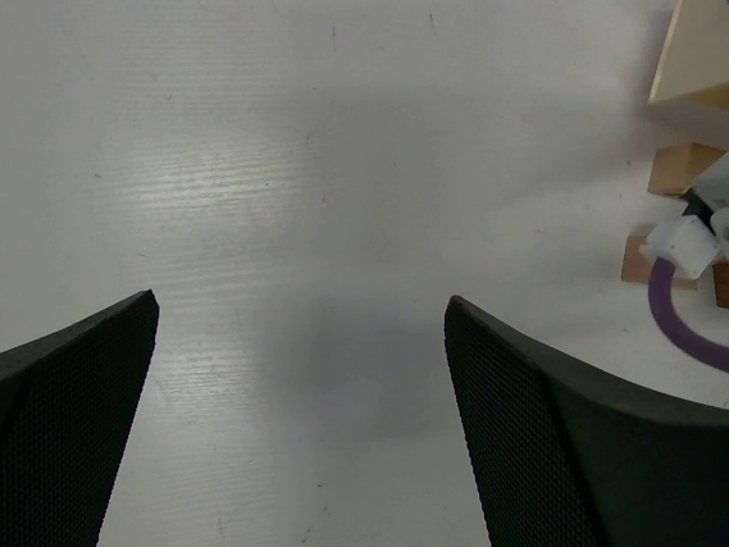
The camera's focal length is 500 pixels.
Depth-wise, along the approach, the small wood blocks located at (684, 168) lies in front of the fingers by 15.3 cm.
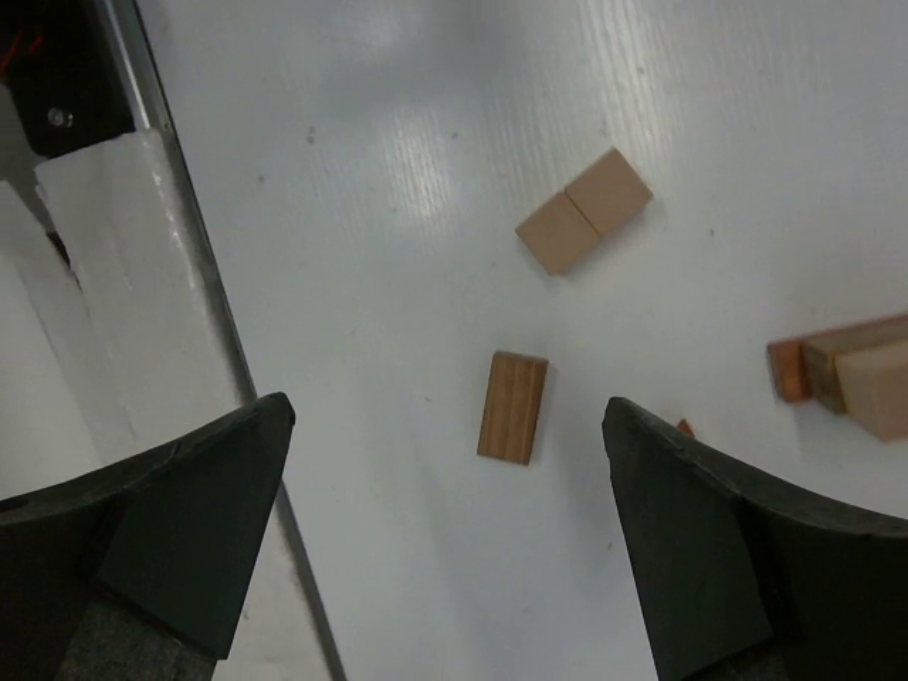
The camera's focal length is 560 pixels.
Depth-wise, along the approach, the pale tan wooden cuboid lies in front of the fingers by 13.5 cm.
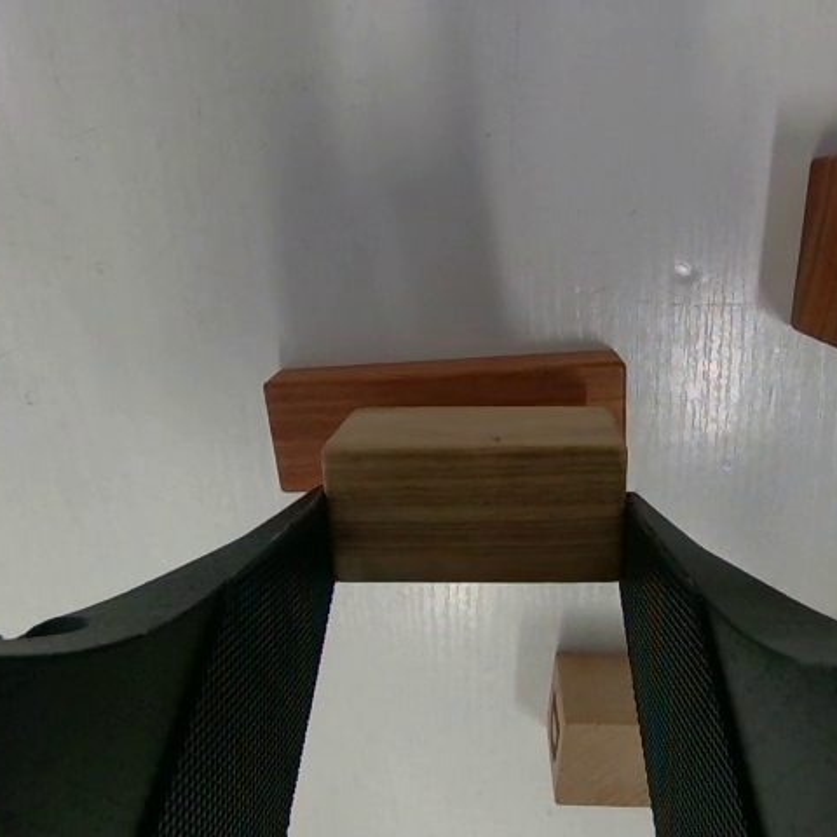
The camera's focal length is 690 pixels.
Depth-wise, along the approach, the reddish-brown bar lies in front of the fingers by 3.5 cm.
